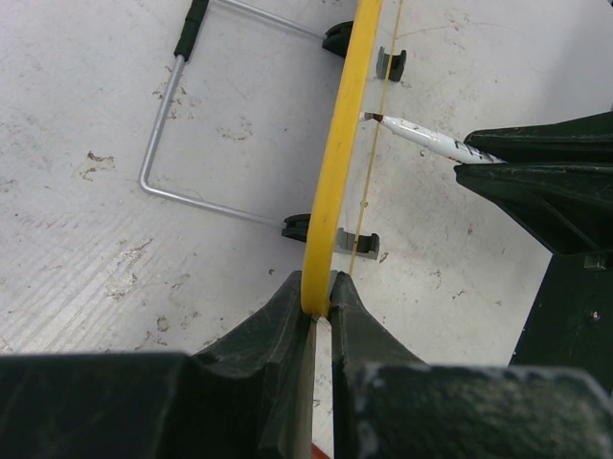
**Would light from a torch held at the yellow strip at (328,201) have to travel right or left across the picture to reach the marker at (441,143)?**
right

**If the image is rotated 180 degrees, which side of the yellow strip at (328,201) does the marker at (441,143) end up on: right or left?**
left

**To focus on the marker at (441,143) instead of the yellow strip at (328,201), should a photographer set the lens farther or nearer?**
farther

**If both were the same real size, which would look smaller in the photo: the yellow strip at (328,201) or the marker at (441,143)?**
the marker

